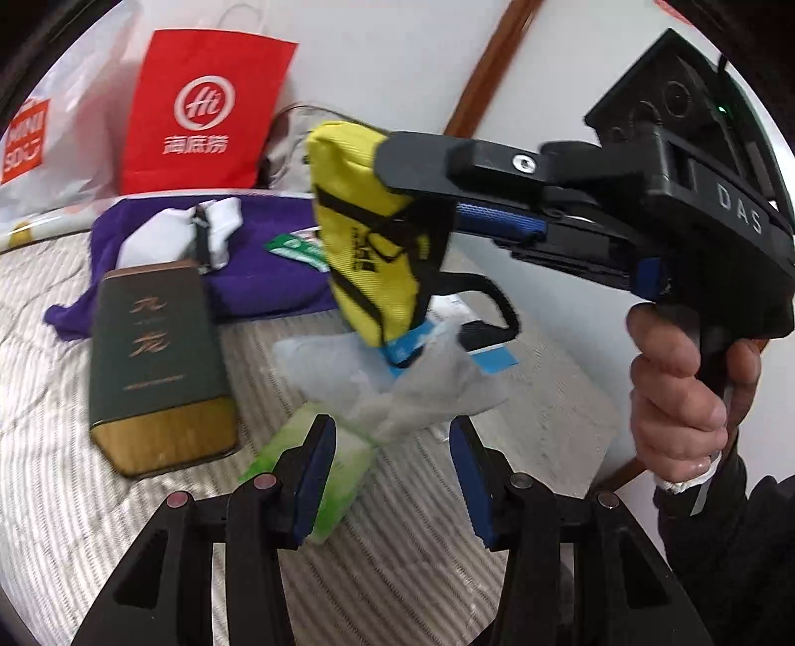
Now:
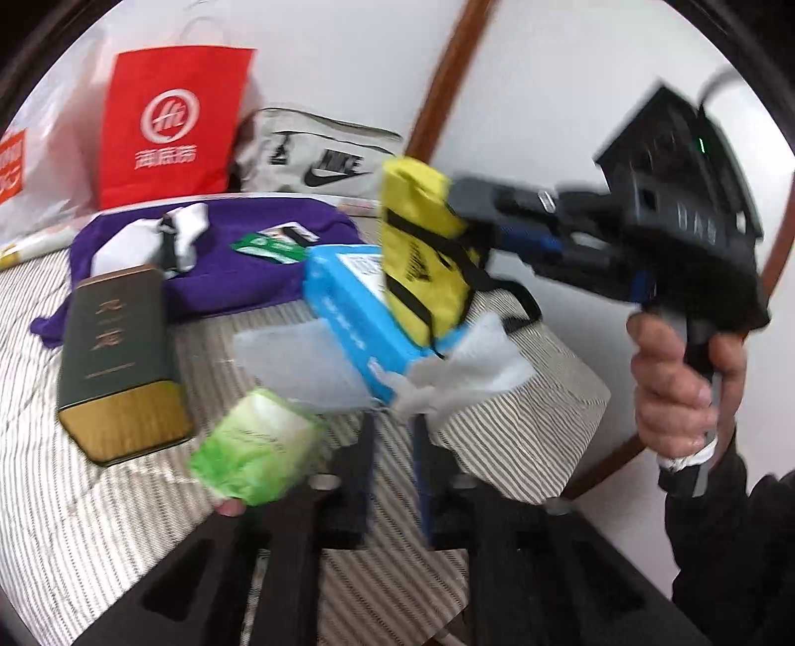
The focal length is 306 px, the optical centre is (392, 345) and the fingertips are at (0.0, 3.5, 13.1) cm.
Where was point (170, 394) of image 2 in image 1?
[223, 410]
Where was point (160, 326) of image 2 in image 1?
[208, 333]
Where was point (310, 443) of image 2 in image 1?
[367, 463]
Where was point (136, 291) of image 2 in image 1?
[179, 291]
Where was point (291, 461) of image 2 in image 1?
[351, 481]
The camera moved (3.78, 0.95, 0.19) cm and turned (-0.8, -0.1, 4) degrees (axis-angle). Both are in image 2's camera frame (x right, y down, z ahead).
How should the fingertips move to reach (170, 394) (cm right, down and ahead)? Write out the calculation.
Same point in image 1: (223, 410)
Lens distortion: too large to triangulate
Estimated depth: about 12.6 cm
Right of the camera: about -11.5 cm
Down from the camera: about 2.5 cm
From the fingertips = (right, down, depth) - fingertips = (-11.5, 2.5, 12.6) - (0.0, 3.5, 13.1) = (-11.5, -1.0, -0.5) cm
Is that point where the fingertips would close? no
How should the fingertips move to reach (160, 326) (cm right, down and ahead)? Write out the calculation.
Same point in image 1: (208, 333)
Lens distortion: too large to triangulate
Estimated depth: about 14.0 cm
Right of the camera: about -13.5 cm
Down from the camera: about -1.1 cm
From the fingertips = (right, down, depth) - fingertips = (-13.5, -1.1, 14.0) - (0.0, 3.5, 13.1) = (-13.5, -4.6, 0.9) cm
Is that point where the fingertips would close? no
